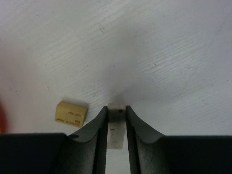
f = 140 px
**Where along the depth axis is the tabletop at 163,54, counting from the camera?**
About 141 millimetres.

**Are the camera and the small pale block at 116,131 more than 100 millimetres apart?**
Yes.

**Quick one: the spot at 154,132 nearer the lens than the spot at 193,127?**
Yes.

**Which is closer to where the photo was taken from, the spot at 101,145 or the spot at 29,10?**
The spot at 101,145.

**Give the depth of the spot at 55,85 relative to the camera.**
About 159 millimetres.

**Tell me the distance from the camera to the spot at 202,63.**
About 142 millimetres.

